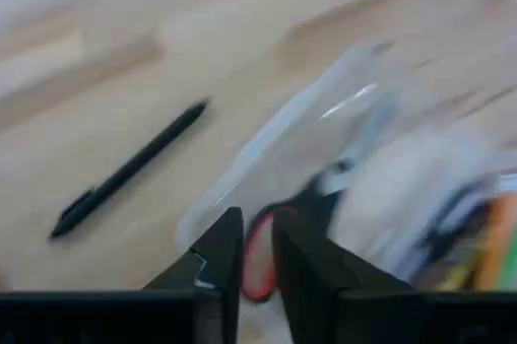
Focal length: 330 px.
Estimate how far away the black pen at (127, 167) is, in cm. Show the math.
True span ≈ 15.3 cm
Edge pixels: (50, 236), (206, 98)
Span in the image = √((206 - 50)² + (236 - 98)²) = 208 px
Depth = focal length × true span / span in the image = 330 × 15.3 / 208 = 24.3 cm
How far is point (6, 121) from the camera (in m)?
0.244
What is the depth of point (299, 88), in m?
0.272
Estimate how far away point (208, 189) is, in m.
0.250
